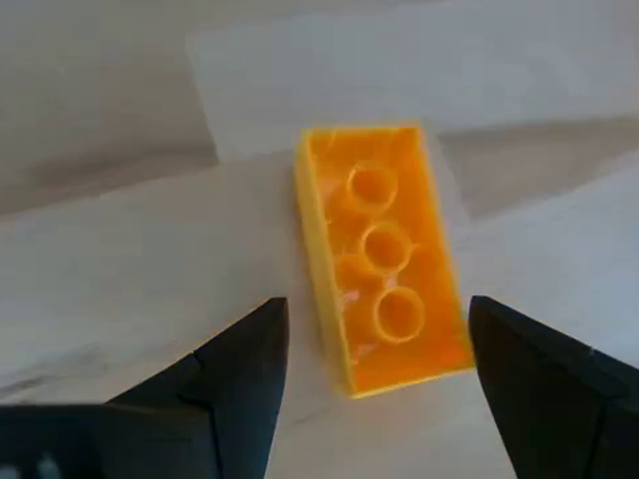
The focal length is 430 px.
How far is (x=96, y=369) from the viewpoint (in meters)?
0.108

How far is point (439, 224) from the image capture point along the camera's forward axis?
0.371ft

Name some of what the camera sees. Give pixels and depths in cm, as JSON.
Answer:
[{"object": "yellow-orange brick", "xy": [381, 272], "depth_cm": 10.5}]

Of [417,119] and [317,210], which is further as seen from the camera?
[417,119]

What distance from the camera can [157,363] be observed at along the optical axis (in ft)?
0.363

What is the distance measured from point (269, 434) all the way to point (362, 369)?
0.027m

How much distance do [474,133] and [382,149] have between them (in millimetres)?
52

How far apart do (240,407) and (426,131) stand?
4.37 inches

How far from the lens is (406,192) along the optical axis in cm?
11.5

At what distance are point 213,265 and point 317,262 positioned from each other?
0.096ft

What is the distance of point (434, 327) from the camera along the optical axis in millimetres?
108

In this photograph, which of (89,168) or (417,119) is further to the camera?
(417,119)

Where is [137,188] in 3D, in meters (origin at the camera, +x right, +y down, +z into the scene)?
(-0.049, -0.014, 0.120)

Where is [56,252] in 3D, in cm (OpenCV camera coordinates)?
(-6.7, 0.3, 11.2)

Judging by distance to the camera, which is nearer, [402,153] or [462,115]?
[402,153]

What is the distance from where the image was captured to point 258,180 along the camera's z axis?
0.421ft

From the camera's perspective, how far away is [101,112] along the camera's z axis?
0.123 meters

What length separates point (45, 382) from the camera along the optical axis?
0.105 meters
